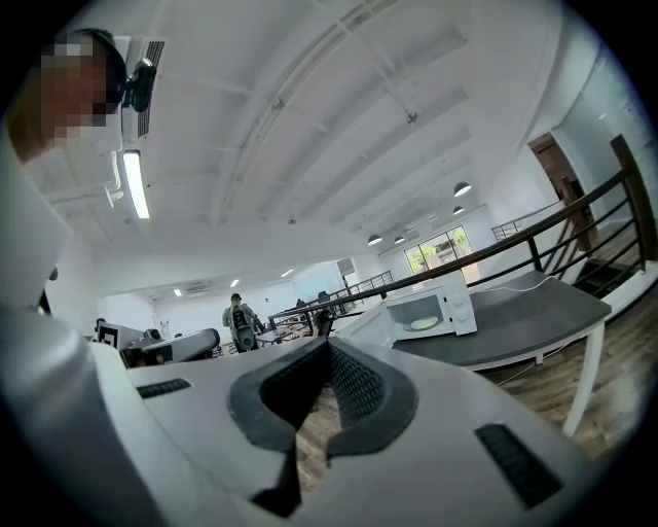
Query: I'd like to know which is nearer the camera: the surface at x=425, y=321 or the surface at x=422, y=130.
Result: surface at x=425, y=321
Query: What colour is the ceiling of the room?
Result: The ceiling is white.
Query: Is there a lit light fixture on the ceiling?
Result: Yes, there is.
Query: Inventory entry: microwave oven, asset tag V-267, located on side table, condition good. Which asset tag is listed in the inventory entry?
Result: V-267
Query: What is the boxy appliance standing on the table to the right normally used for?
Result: It is normally used for heating food.
